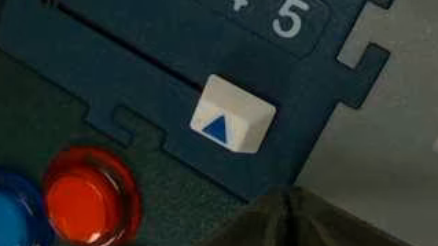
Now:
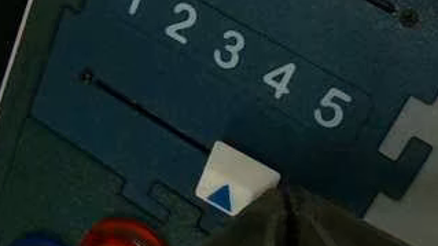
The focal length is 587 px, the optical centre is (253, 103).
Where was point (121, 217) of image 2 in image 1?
[85, 144]
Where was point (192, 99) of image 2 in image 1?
[153, 17]
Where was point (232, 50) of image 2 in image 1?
out of view
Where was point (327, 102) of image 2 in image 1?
[285, 11]
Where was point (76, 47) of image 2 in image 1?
out of view
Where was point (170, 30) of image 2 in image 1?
out of view
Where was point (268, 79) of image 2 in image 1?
out of view
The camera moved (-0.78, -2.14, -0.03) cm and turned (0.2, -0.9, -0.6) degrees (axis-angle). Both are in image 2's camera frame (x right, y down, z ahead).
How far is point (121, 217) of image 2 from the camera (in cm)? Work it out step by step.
Same point in image 1: (85, 144)
Lens distortion: small
Corrected for the turn = (85, 144) rotated by (-0.2, 0.9, 0.6) degrees = (94, 144)
Parallax in y = 144 - 217 = -73 px
Pixels from centre = 144 - 103 = 41 px
Depth = (focal length × move down - pixels from centre × move ahead) / parallax = (587 × (-2.14) - 41 × (-0.03)) / (-73) = (-1256.18 - (-1.23)) / (-73) = -1254.95 / (-73) = 17.2 cm
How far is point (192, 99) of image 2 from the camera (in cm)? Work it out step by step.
Same point in image 1: (153, 17)
Lens distortion: small
Corrected for the turn = (153, 17) rotated by (-0.2, 0.9, 0.6) degrees = (163, 18)
Parallax in y = 18 - 99 = -81 px
Pixels from centre = 18 - 103 = -85 px
Depth = (focal length × move down - pixels from centre × move ahead) / parallax = (587 × (-2.14) - (-85) × (-0.03)) / (-81) = (-1256.18 - 2.55) / (-81) = -1258.73 / (-81) = 15.5 cm
